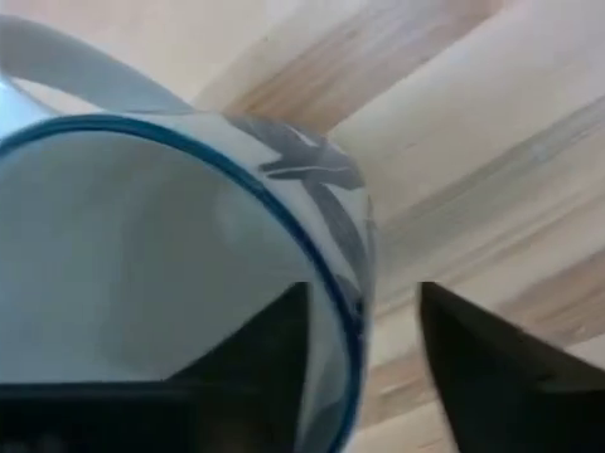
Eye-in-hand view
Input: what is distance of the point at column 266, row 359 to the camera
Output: Looks like 2.6 in.
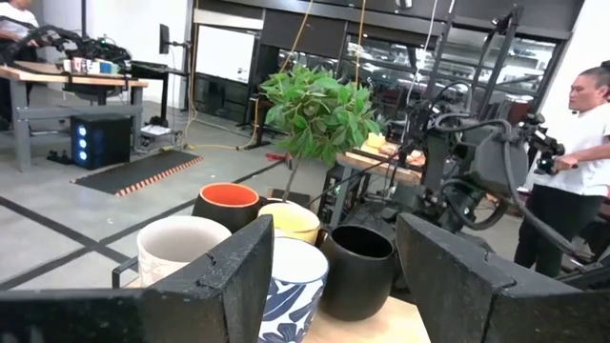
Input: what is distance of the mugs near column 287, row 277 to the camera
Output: Looks like 11.9 in.
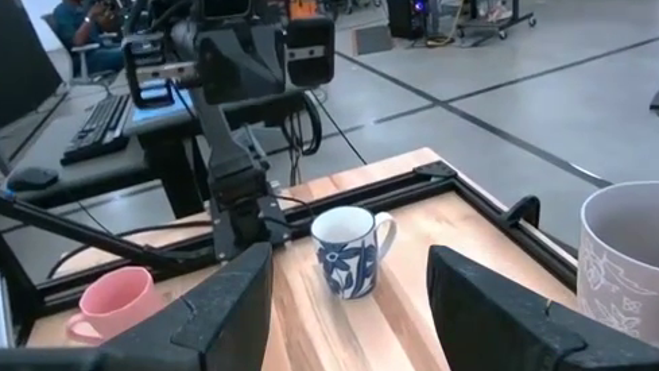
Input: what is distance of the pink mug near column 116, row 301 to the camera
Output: Looks like 22.3 in.
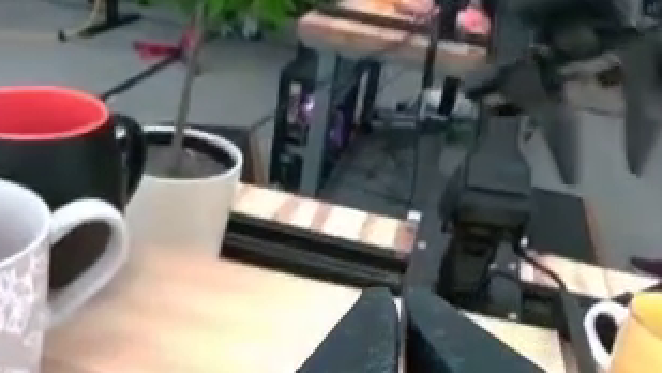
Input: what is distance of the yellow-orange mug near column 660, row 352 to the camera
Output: Looks like 22.7 in.
